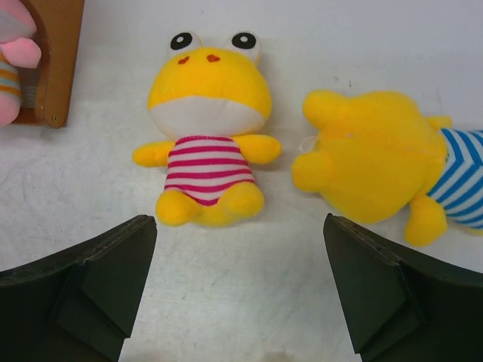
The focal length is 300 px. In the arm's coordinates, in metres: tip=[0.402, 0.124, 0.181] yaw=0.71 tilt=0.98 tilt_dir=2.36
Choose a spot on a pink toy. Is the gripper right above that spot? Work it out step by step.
Pink toy: at (19, 50)
Going straight down, the gripper lands at: (251, 215)
Offset right in the image: about -0.237 m
Offset up in the image: about 0.167 m
Image right, in the arm's axes = (cos(yaw), sin(yaw)) = (cos(0.71), sin(0.71)) = (0.758, 0.652)
Image up, in the arm's axes = (-sin(yaw), cos(yaw)) = (-0.652, 0.758)
Move = offset right * image right + offset up * image up = -0.237 * (0.758, 0.652) + 0.167 * (-0.652, 0.758) = (-0.289, -0.028) m
Target = tip + move = (0.402, 0.124) + (-0.289, -0.028) = (0.113, 0.096) m
Length of the move = sqrt((-0.289)^2 + (-0.028)^2) = 0.290 m
Lined up (within 0.02 m)? 0.290 >= 0.02, so no
